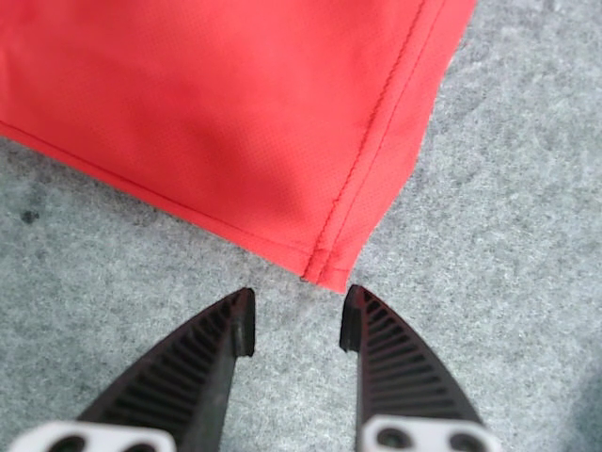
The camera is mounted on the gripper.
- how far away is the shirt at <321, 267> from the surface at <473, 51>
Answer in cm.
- roughly 10.9 cm
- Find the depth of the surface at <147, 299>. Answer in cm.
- roughly 17.4 cm
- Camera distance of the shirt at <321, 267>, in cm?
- roughly 17.0 cm
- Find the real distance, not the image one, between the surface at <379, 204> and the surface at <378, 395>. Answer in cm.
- roughly 9.7 cm
